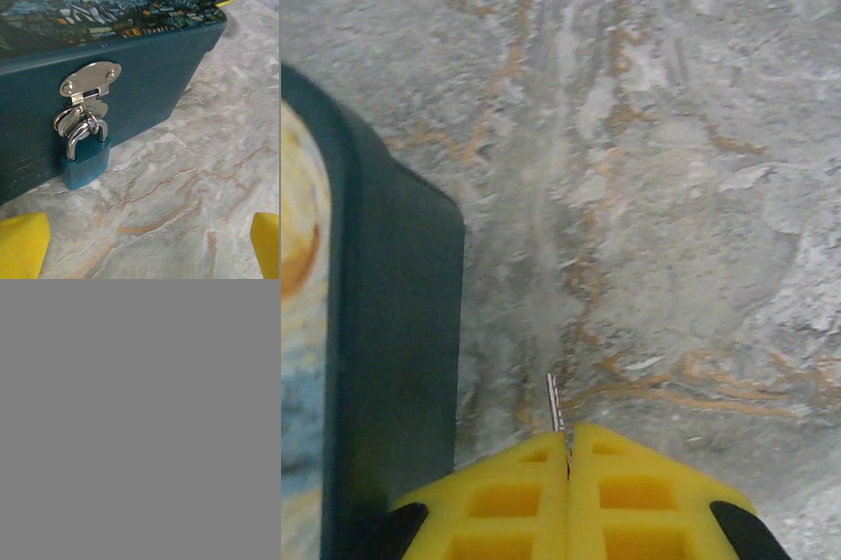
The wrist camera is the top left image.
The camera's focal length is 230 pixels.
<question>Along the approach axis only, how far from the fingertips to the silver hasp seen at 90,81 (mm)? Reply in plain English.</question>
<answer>Measured along the approach axis, the fingertips are short of the silver hasp seen at 90,81 by 7 mm.</answer>
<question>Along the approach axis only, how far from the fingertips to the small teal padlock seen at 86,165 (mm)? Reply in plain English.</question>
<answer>Measured along the approach axis, the fingertips are short of the small teal padlock seen at 86,165 by 19 mm.</answer>
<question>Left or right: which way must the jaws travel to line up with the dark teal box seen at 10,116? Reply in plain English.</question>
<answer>To reach the dark teal box seen at 10,116, the hand has to go left.</answer>
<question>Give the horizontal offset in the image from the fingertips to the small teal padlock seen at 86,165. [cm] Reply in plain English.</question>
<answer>In the left-right direction, the small teal padlock seen at 86,165 is displaced from the claw by 2.8 cm to the left.</answer>
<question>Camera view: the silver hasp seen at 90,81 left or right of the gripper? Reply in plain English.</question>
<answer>In this image, the silver hasp seen at 90,81 sits on the gripper's left.</answer>
